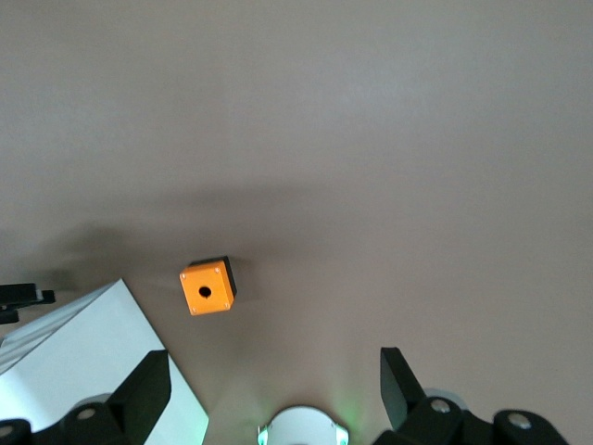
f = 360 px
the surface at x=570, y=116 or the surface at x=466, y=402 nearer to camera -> surface at x=570, y=116
